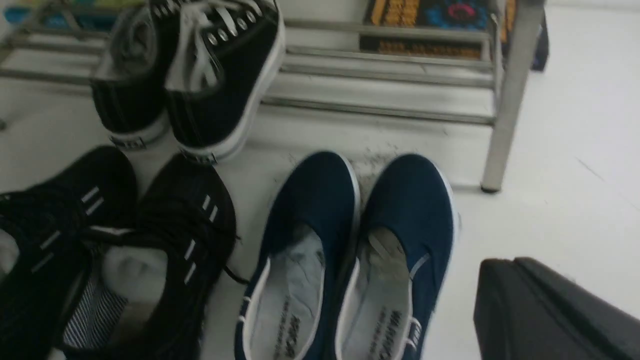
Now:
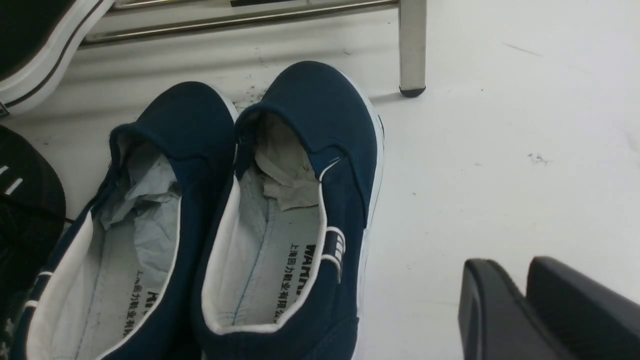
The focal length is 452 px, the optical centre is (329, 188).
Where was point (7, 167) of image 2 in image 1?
[209, 197]
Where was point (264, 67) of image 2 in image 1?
[379, 131]
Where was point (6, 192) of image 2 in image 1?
[210, 218]
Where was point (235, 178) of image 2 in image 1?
[358, 260]
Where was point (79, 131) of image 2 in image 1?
[240, 158]
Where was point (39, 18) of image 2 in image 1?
[242, 98]
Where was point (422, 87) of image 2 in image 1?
[498, 189]
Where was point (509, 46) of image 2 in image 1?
[580, 162]
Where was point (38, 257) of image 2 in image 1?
[220, 263]
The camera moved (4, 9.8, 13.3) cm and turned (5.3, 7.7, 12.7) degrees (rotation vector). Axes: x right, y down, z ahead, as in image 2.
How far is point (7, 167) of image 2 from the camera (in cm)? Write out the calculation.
Match in image 1: (209, 197)
Lens distortion: small
Corrected for the turn = (209, 197) rotated by (-5.3, -7.7, -12.7) degrees = (150, 275)
Shift in x = 150 - 7 = 143 px
Pixels from centre = 150 - 329 = -179 px
Depth = (focal length * move right - pixels from centre * move ahead) / shift = (452 * 4 - (-179) * 13.3) / 143 = (1808 - (-2380.7)) / 143 = 4188.7 / 143 = 29.3 cm
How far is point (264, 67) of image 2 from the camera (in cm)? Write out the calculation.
Match in image 1: (379, 131)
Lens distortion: small
Corrected for the turn = (379, 131) rotated by (-5.3, -7.7, -12.7) degrees = (309, 170)
Shift in y = 170 - 67 = 103 px
Pixels from centre = 170 - 188 = -18 px
Depth = (focal length * move down - pixels from centre * move ahead) / shift = (452 * 9.8 - (-18) * 13.3) / 103 = (4429.6 - (-239.4)) / 103 = 4669 / 103 = 45.3 cm
